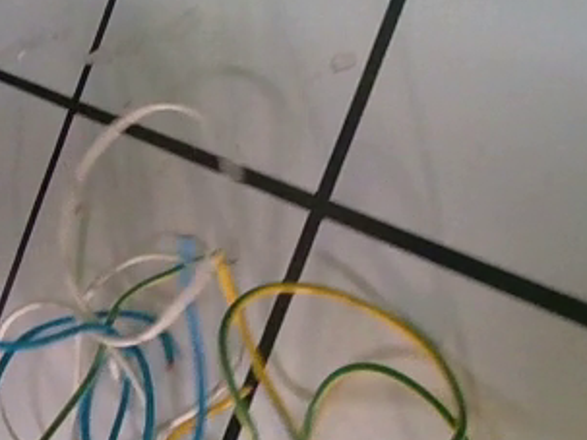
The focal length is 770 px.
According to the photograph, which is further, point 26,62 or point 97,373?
point 26,62

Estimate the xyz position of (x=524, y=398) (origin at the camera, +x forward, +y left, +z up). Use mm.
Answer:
(125, -37, -29)

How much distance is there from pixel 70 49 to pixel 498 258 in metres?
0.154

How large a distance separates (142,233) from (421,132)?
0.080 m

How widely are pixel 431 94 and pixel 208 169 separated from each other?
59mm

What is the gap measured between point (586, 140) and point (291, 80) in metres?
0.068

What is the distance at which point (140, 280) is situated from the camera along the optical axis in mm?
189

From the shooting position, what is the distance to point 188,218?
18.3 cm

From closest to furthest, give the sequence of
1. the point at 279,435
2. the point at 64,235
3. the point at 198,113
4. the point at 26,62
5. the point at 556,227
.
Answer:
1. the point at 556,227
2. the point at 279,435
3. the point at 198,113
4. the point at 64,235
5. the point at 26,62

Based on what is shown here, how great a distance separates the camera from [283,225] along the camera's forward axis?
0.537 feet

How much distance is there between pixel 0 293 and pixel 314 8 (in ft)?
0.423

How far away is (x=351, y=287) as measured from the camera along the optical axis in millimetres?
150

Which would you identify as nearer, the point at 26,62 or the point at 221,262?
the point at 221,262

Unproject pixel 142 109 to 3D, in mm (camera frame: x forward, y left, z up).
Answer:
(201, 40, 29)

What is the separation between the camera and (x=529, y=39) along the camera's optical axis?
0.447ft

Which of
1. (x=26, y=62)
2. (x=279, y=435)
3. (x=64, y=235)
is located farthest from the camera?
(x=26, y=62)

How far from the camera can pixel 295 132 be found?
167 mm

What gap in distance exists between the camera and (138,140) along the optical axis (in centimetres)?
20.1

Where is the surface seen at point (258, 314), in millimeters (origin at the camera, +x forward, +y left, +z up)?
(163, 7, -20)

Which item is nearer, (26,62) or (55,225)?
(55,225)

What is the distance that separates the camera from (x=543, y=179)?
0.426 feet

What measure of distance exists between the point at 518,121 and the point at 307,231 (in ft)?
0.159

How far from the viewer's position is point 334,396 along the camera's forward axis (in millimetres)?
147
